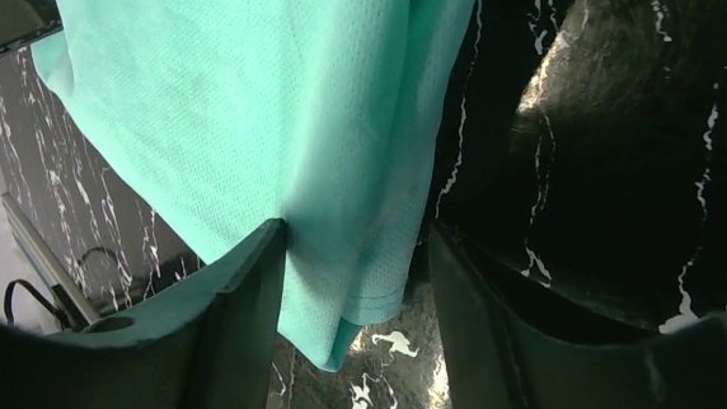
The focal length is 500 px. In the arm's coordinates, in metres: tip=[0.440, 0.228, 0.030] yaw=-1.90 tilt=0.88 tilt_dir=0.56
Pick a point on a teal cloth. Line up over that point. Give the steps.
Teal cloth: at (268, 6)
Where the gripper would land: (356, 228)
Gap right in the picture ≈ -0.031 m
Gap up in the picture ≈ 0.063 m
Picture right, in the arm's axes = (cos(yaw), sin(yaw)) = (cos(-1.90), sin(-1.90)) = (-0.323, -0.946)
Picture up, in the arm's axes = (-sin(yaw), cos(yaw)) = (0.946, -0.323)
Move = gap right × picture right + gap up × picture up = -0.031 × (-0.323, -0.946) + 0.063 × (0.946, -0.323) = (0.070, 0.009) m
New position = tip + move = (0.440, 0.228) + (0.070, 0.009) = (0.510, 0.237) m
Length of the move = √(0.070² + 0.009²) = 0.071 m
Lined up to begin with (within 0.02 m)? 0.071 ≥ 0.02, so no
